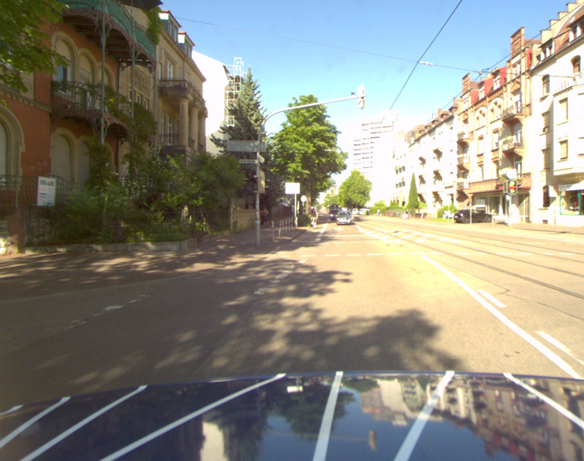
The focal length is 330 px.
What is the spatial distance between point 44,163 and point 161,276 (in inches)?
343

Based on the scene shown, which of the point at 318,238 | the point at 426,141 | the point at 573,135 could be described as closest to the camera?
the point at 318,238

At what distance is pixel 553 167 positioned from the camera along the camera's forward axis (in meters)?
25.8

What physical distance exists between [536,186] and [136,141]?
32914mm

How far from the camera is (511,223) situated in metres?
26.1

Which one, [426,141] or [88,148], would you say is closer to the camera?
[88,148]

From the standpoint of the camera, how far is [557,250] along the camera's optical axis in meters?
11.7

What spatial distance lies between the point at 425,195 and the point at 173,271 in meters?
56.0

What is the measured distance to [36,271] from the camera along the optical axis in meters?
9.23

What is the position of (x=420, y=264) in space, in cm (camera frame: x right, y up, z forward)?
(376, -99, 907)

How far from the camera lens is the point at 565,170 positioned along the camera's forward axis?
23.2 meters

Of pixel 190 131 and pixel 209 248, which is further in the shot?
pixel 190 131

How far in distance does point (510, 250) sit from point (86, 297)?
1313 cm

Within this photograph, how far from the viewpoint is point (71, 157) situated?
15.6m

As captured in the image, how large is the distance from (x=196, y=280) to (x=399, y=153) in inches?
2968

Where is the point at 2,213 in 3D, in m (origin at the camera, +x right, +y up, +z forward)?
(-7.97, 0.55, 10.57)

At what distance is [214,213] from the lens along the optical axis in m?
16.1

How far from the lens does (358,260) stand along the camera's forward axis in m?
10.2

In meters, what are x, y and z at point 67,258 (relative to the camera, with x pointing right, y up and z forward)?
(-6.51, -0.78, 10.97)

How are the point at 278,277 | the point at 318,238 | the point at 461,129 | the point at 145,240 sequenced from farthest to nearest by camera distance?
the point at 461,129 > the point at 318,238 > the point at 145,240 > the point at 278,277

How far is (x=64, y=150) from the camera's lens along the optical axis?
1539 cm

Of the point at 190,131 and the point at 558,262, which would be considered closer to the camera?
the point at 558,262

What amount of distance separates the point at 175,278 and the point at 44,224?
5.76 meters
